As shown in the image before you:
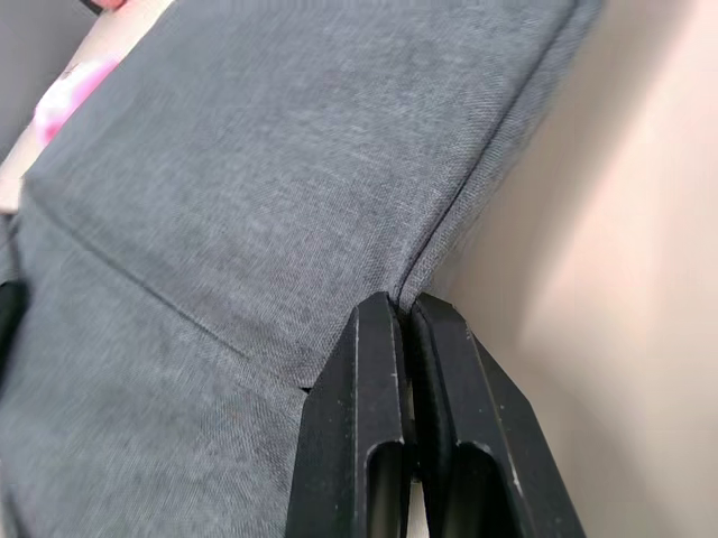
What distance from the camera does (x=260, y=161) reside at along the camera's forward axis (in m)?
0.129

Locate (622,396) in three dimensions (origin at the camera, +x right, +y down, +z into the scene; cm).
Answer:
(5.5, 2.7, 9.0)

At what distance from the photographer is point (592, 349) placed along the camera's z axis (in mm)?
98

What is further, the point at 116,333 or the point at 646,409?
the point at 116,333

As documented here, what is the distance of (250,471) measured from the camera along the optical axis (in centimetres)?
9.7

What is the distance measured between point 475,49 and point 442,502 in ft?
0.337

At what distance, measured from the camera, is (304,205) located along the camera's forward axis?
0.115 metres

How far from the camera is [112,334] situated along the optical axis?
0.465ft

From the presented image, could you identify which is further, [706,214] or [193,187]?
[193,187]

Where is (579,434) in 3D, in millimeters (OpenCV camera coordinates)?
(46, 35, 91)

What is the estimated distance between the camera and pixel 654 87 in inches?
4.47

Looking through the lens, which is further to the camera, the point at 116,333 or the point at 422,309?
the point at 116,333

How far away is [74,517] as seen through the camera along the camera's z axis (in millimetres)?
125

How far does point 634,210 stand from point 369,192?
65 mm

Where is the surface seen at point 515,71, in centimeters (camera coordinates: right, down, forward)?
(3.8, -4.7, 10.5)

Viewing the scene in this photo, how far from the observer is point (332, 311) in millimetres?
100

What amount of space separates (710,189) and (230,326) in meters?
0.121

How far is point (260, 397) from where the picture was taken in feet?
0.338

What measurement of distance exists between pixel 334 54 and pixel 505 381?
0.110 m

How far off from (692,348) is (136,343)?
14.3 cm
